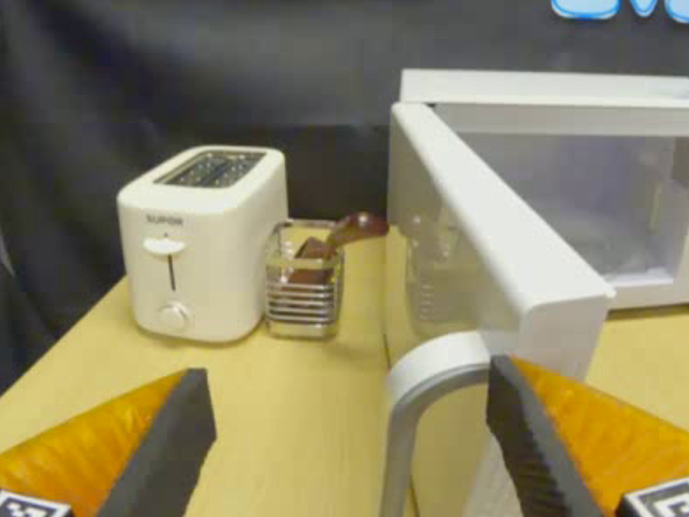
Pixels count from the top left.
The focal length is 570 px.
The camera's distance to the surface at (9,171) is greater than its distance to the surface at (150,354) by 31 centimeters.
The camera's distance to the surface at (310,248) is greater than its distance to the surface at (609,389) by 11 centimeters.
The camera's distance to the surface at (577,131) is greater than its distance to the surface at (529,324) by 30 centimeters.
The actual distance between the surface at (310,248) and the surface at (148,102) is close to 44 centimeters.
